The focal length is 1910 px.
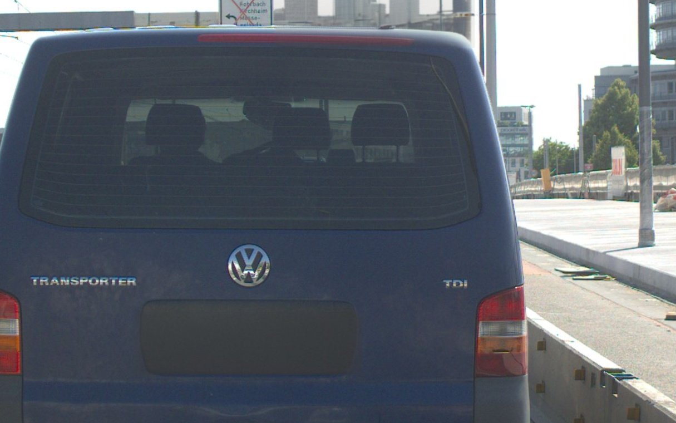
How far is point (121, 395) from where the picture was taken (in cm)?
576

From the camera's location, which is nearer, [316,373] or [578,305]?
[316,373]

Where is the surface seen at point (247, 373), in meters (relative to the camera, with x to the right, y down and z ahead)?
(-0.28, 0.49, 5.80)

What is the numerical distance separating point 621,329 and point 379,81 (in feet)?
37.9

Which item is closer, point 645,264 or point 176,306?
point 176,306

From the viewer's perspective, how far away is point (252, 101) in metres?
5.89

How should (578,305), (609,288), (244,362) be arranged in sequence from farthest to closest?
(609,288) > (578,305) > (244,362)

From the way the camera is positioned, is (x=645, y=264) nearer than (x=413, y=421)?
No

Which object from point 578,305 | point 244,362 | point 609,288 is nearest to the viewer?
point 244,362

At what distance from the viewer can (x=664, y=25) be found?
1113 inches

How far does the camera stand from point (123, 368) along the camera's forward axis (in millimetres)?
5819

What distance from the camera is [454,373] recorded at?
582cm

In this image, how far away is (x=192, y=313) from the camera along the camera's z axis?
19.0 feet

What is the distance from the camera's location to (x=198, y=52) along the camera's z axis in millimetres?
5879

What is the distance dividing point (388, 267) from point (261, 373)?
501mm

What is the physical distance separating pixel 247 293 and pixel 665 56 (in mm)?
23115

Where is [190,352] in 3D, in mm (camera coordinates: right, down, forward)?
(-453, 430, 5841)

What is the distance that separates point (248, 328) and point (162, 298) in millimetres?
279

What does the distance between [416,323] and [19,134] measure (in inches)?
53.5

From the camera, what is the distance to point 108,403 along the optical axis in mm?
5752

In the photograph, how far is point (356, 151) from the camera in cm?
583

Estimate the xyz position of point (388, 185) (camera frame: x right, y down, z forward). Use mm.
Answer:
(154, -81, 5805)

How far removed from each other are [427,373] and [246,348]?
556 mm
